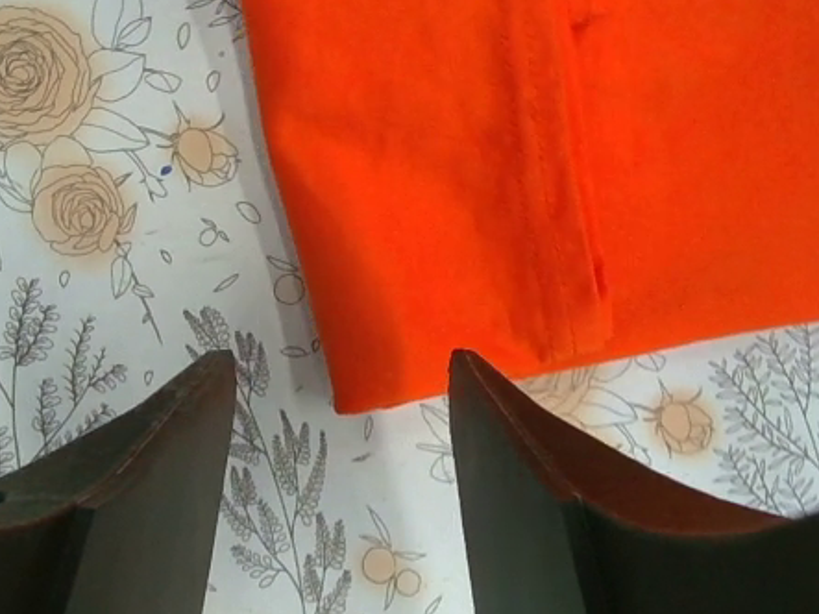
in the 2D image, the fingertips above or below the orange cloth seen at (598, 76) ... below
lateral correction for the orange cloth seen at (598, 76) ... right
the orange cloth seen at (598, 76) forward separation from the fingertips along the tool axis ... 10.1 centimeters
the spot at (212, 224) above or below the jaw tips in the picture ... above
